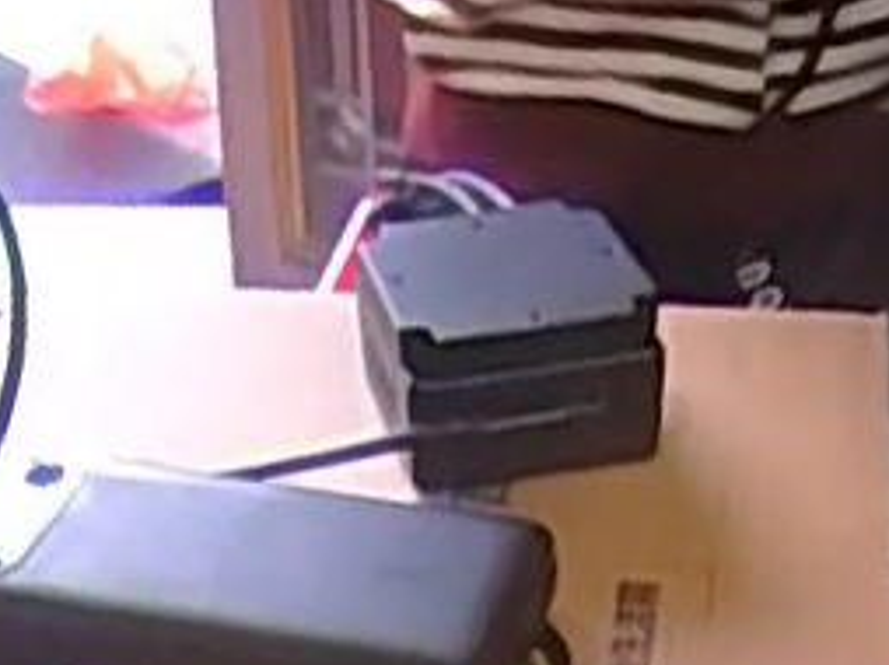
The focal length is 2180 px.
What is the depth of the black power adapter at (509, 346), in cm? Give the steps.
Opposite edges: (360, 350), (663, 350)
Actual size ~ 8.6 cm
Apparent size = 663 - 360 = 303 px
Depth = focal length * actual size / apparent size = 2180 * 8.6 / 303 = 61.9 cm
